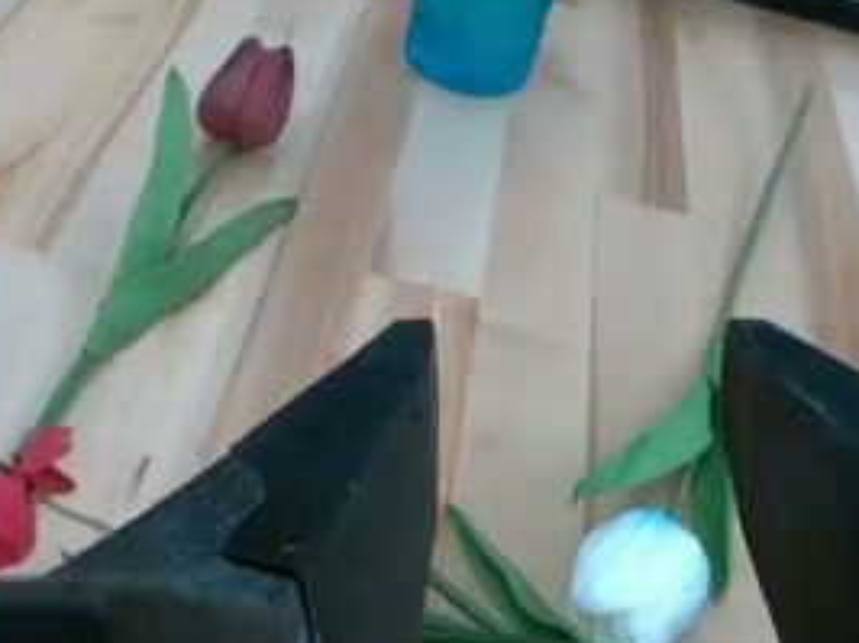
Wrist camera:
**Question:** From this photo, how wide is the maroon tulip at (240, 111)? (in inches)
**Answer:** about 1.3 inches

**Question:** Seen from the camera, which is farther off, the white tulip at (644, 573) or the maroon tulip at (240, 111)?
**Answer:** the maroon tulip

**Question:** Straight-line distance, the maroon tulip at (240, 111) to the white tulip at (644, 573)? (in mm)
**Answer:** about 229 millimeters

